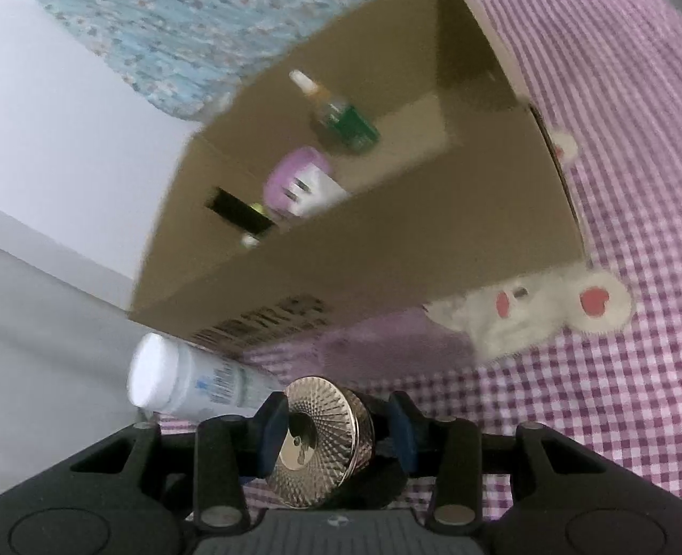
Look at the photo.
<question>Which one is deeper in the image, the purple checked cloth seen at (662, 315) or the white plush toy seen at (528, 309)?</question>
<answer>white plush toy</answer>
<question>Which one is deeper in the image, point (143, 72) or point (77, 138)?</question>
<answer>point (143, 72)</answer>
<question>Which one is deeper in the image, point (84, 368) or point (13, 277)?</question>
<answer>point (84, 368)</answer>
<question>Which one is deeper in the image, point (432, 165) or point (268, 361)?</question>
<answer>point (268, 361)</answer>
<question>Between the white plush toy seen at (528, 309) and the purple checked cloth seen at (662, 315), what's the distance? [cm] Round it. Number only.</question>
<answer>8</answer>
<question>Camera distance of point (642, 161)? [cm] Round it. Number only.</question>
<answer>18</answer>
